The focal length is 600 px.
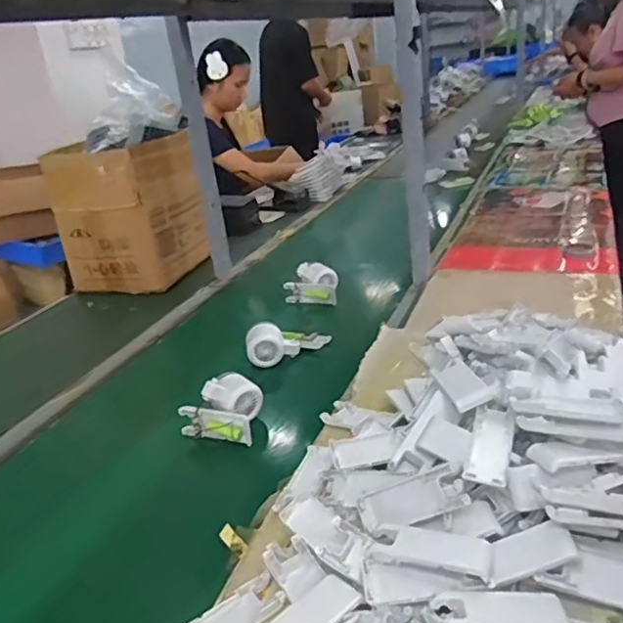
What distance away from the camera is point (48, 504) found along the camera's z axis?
1.145 m

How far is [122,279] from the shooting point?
1.273m

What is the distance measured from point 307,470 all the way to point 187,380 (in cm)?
73.6

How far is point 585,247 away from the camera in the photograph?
1147 mm

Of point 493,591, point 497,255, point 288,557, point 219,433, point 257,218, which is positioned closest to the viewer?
point 493,591

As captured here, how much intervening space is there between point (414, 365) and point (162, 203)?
67.5 centimetres

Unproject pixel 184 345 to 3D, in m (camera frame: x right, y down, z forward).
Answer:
(-0.284, 0.076, 1.348)

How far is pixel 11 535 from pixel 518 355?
94.0cm

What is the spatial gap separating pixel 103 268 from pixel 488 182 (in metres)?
1.125

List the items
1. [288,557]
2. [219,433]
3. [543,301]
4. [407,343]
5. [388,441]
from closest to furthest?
[288,557] → [388,441] → [219,433] → [407,343] → [543,301]

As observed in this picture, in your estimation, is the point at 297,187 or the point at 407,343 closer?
the point at 407,343

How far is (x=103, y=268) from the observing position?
1256 mm

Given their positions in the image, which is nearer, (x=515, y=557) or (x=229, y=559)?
(x=515, y=557)

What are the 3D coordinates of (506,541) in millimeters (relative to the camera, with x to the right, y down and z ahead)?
(165, 194, 519)

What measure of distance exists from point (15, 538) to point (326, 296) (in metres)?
0.706

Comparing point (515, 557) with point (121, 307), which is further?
point (121, 307)

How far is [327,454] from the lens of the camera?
2.169 ft

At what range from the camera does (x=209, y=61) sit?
1.870 metres

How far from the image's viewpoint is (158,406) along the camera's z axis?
1.302 metres

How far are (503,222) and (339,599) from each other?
108.4 centimetres

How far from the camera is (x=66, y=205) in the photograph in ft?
4.022

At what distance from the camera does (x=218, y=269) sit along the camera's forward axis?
1.286 meters

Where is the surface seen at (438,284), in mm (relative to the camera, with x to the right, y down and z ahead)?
(239, -52, 1131)
